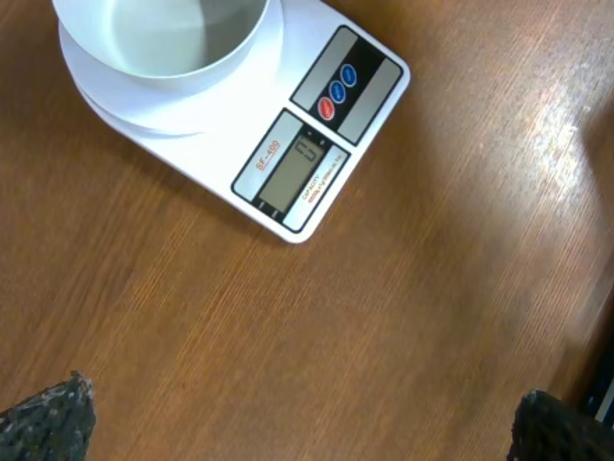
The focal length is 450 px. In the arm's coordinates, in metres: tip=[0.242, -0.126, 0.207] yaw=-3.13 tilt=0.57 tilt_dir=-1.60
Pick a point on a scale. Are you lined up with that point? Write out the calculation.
Scale: pixel (265, 137)
Spot straight below the gripper: (300, 336)
Gap right in the picture ≈ -0.026 m
Gap up in the picture ≈ 0.132 m
Picture right, in the arm's axes = (cos(yaw), sin(yaw)) = (cos(-3.13), sin(-3.13)) = (-1.000, -0.012)
Picture up, in the arm's axes = (-sin(yaw), cos(yaw)) = (0.012, -1.000)
Move = gap right × picture right + gap up × picture up = -0.026 × (-1.000, -0.012) + 0.132 × (0.012, -1.000) = (0.028, -0.132) m
Target = tip + move = (0.242, -0.126) + (0.028, -0.132) = (0.270, -0.258) m
Distance to move = √(0.028² + (-0.132)²) = 0.135 m
Lined up (within 0.02 m)? 0.135 ≥ 0.02, so no
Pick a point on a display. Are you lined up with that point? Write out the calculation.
Display: pixel (302, 158)
Spot straight below the gripper: (300, 336)
Gap right in the picture ≈ -0.001 m
Gap up in the picture ≈ 0.120 m
Picture right, in the arm's axes = (cos(yaw), sin(yaw)) = (cos(-3.13), sin(-3.13)) = (-1.000, -0.012)
Picture up, in the arm's axes = (-sin(yaw), cos(yaw)) = (0.012, -1.000)
Move = gap right × picture right + gap up × picture up = -0.001 × (-1.000, -0.012) + 0.120 × (0.012, -1.000) = (0.002, -0.120) m
Target = tip + move = (0.242, -0.126) + (0.002, -0.120) = (0.244, -0.246) m
Distance to move = √(0.002² + (-0.120)²) = 0.120 m
Lined up (within 0.02 m)? 0.120 ≥ 0.02, so no
